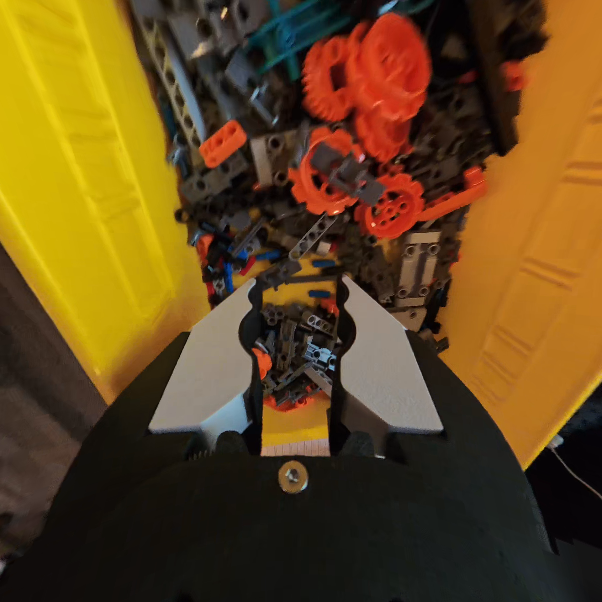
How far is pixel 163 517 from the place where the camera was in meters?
0.04

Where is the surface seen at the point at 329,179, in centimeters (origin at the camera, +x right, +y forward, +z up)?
(1.3, 11.9, 5.7)

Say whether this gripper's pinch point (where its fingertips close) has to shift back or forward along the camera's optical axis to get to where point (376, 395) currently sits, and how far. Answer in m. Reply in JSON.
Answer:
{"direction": "back", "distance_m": 0.083}

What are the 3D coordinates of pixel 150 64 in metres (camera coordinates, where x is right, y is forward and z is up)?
(-0.065, 0.109, 0.102)

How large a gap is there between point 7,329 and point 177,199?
1.29 m

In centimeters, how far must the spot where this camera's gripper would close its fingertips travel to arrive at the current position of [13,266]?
115.2

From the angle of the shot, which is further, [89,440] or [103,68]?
[103,68]

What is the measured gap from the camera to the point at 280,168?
0.13 m

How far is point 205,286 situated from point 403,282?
0.14 metres

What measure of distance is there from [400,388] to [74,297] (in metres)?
0.10

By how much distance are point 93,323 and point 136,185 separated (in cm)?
5.8

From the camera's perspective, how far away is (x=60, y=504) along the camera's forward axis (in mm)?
50

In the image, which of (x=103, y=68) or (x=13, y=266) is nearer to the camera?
(x=103, y=68)

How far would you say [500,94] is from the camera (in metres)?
0.12

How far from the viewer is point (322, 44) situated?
4.14 inches

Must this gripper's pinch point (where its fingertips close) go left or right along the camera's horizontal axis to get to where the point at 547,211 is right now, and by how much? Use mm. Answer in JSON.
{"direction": "right", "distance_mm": 127}

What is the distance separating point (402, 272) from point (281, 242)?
0.284 ft

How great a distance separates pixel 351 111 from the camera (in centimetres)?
12.0

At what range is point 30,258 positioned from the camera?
0.201ft

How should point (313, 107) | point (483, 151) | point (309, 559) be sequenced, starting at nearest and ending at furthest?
point (309, 559) → point (313, 107) → point (483, 151)

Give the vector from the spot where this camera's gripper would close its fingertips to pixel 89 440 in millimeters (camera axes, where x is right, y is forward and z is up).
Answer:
(-50, -92, -48)

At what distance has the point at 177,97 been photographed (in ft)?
0.37

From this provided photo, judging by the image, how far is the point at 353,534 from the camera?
43 mm

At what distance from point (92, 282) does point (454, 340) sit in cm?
22.8

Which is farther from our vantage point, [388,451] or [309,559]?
[388,451]

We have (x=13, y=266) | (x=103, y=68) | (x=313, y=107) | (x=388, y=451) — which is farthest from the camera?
(x=13, y=266)

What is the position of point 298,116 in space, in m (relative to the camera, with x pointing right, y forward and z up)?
(-0.001, 0.124, 0.091)
